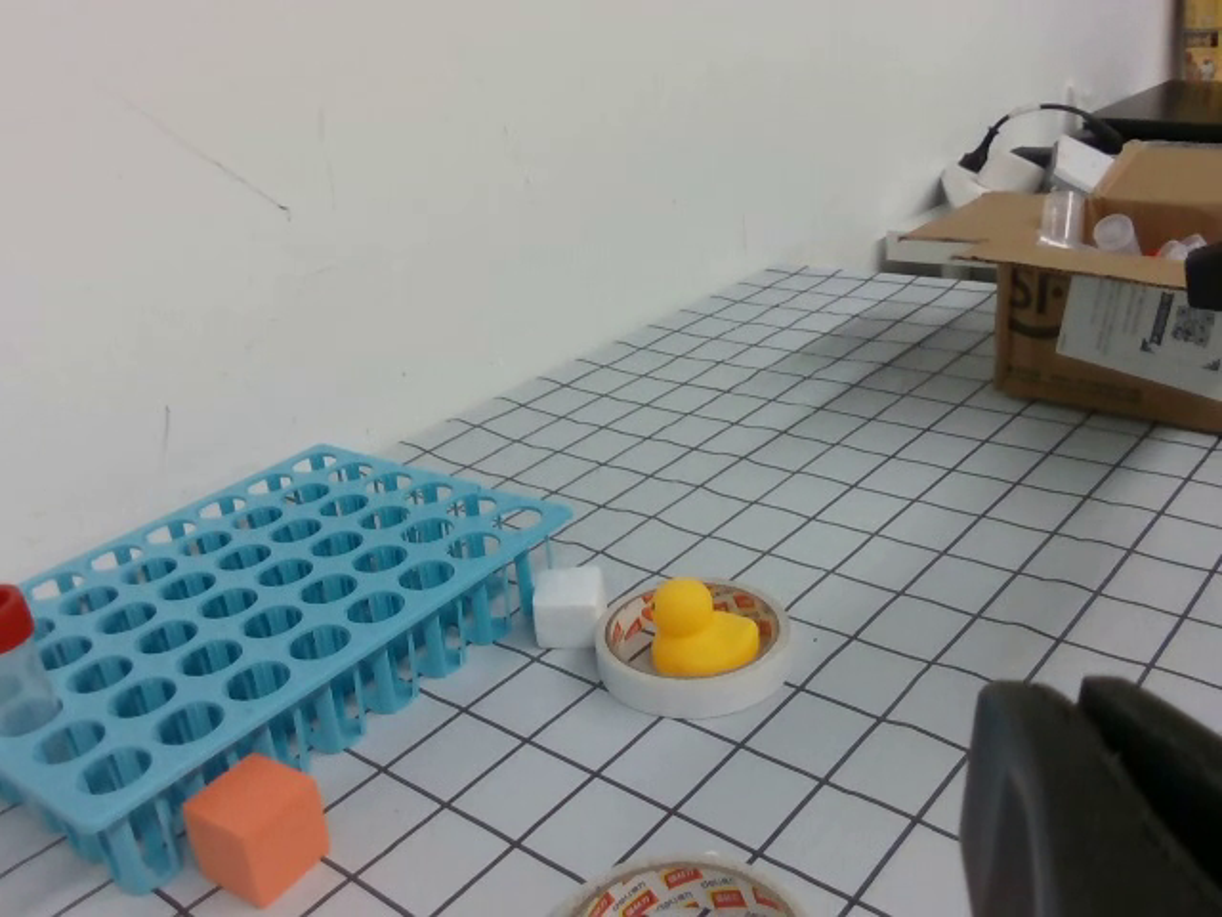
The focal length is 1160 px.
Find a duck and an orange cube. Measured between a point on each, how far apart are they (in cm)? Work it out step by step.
Duck: pixel (697, 640), depth ≈ 52.7 cm
Orange cube: pixel (256, 826), depth ≈ 42.3 cm
Gap across the image ≈ 17.5 cm
Depth gap = 52.7 − 42.3 = 10.4 cm
Distance = √(gap across the image² + depth gap²) = √(17.5² + 10.4²) = 20.4 cm
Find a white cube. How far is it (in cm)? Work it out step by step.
Position in the image: (569, 597)
Opposite edges: (568, 568), (568, 646)
Apparent size = 646 − 568 = 78 px
True size ≈ 3.9 cm
Distance = focal length × true size ÷ apparent size = 1160 × 3.9 ÷ 78 = 58.0 cm
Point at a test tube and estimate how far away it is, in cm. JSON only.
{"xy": [1114, 230], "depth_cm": 81.5}
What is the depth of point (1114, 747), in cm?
9.8
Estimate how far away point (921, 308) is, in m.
1.030
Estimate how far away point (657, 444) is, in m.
0.801
